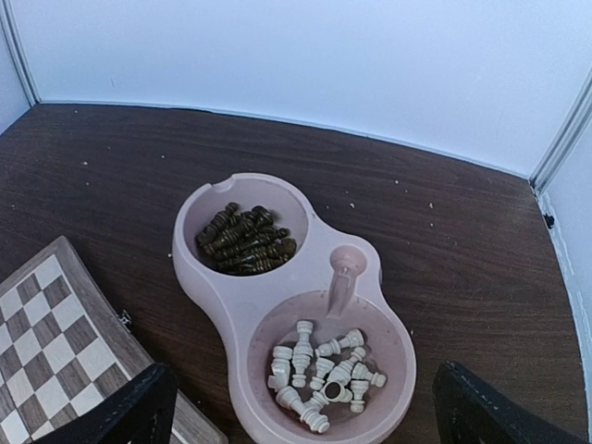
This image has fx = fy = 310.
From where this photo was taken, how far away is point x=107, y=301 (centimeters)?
28

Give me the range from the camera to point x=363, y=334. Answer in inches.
10

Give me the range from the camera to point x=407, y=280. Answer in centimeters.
32

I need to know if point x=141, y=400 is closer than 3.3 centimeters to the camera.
No

